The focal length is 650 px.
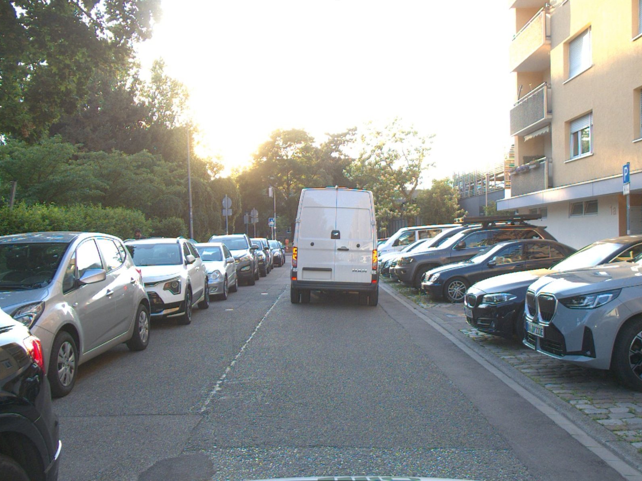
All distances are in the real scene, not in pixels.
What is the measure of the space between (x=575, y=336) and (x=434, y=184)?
59093 mm

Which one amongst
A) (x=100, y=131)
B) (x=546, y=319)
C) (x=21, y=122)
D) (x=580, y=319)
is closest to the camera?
(x=580, y=319)

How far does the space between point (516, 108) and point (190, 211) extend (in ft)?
75.5

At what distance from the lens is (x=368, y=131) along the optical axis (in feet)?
208

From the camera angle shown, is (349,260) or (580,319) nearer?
(580,319)

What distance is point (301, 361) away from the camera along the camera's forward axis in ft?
26.3

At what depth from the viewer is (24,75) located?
16184 mm

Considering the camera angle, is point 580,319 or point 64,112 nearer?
point 580,319

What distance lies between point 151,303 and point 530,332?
521 cm

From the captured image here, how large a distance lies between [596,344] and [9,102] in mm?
14539

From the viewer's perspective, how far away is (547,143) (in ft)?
93.8

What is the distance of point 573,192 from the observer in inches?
833

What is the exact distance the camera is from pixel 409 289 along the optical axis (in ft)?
65.0

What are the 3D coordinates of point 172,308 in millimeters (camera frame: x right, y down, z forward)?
(-2532, 1108, 11130)

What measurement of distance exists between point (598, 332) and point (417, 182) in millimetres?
58823

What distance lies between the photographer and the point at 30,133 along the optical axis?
53.5 ft

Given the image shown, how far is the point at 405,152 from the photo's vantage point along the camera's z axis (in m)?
62.9

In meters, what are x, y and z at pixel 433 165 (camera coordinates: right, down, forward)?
(10.88, -6.91, 62.10)

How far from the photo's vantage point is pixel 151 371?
24.8 ft

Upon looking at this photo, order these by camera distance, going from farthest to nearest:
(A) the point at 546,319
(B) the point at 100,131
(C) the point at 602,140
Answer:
(B) the point at 100,131
(C) the point at 602,140
(A) the point at 546,319

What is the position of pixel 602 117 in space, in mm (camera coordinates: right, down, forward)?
(8955, -3742, 20399)

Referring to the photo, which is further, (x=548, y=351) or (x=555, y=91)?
(x=555, y=91)

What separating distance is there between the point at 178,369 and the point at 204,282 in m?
6.35
